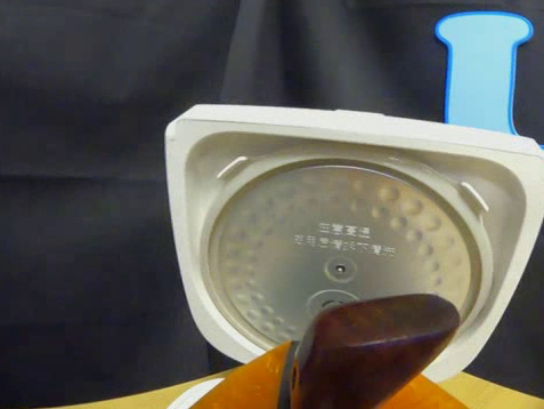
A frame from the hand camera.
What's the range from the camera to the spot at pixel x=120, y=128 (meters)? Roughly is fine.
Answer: 0.84 m
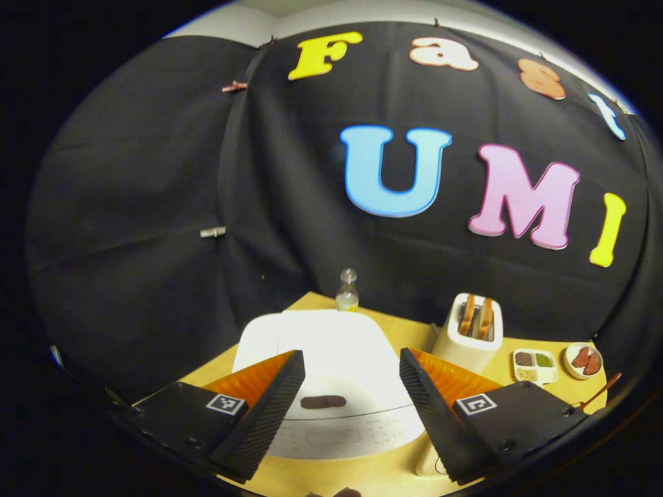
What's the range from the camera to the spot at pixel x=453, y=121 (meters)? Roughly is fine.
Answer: 0.45 m
